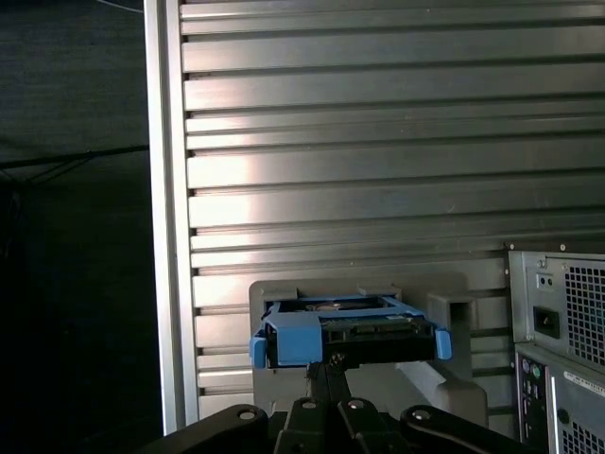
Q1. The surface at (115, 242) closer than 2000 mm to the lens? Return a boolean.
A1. True

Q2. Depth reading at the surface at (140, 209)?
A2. 1126 mm

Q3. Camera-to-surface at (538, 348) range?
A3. 342 mm

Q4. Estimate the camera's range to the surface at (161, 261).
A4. 369 mm

